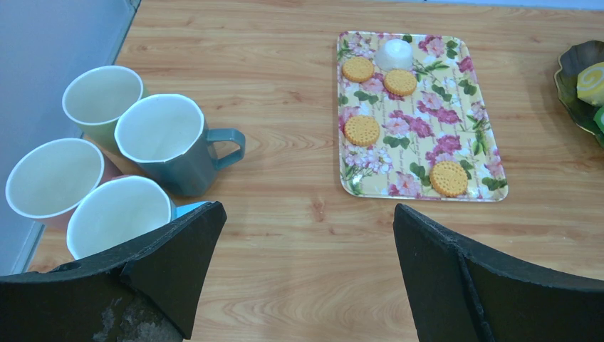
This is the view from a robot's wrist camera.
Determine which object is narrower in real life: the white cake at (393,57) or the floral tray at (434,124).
the white cake
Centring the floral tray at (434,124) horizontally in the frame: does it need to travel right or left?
left
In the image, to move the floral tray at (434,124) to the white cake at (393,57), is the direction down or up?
up
